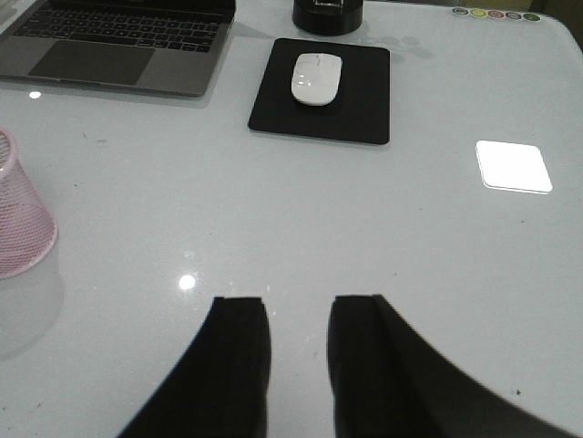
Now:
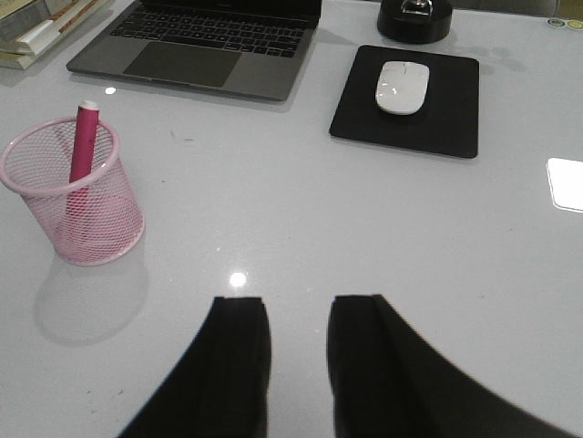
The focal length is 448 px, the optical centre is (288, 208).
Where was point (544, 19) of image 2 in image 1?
[449, 8]
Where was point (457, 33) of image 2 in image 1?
[369, 23]
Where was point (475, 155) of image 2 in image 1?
[388, 141]
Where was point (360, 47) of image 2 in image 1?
[276, 40]
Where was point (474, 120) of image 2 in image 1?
[385, 108]
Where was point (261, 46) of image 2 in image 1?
[176, 42]
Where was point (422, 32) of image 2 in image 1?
[335, 23]
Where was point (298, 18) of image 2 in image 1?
[213, 12]
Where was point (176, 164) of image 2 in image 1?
[89, 167]
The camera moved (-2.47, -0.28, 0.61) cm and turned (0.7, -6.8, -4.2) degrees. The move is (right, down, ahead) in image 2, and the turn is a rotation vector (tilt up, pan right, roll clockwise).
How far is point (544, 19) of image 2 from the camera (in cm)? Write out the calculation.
In image 1: (449, 8)
Lens distortion: small
Corrected for the turn = (449, 8) rotated by (-0.7, 6.8, 4.2) degrees = (526, 19)
Shift in x = 526 − 544 = -18 px
Pixels from centre = 526 − 288 = 238 px
Depth = (focal length × move right − pixels from centre × move ahead) / shift = (448 × (-2.47) − 238 × 0.61) / (-18) = (-1106.56 − 145.18) / (-18) = -1251.74 / (-18) = 69.5 cm
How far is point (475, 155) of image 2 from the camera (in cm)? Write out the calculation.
In image 1: (388, 141)
Lens distortion: small
Corrected for the turn = (388, 141) rotated by (-0.7, 6.8, 4.2) degrees = (450, 154)
Shift in x = 450 − 475 = -25 px
Pixels from centre = 450 − 288 = 162 px
Depth = (focal length × move right − pixels from centre × move ahead) / shift = (448 × (-2.47) − 162 × 0.61) / (-25) = (-1106.56 − 98.82) / (-25) = -1205.38 / (-25) = 48.2 cm
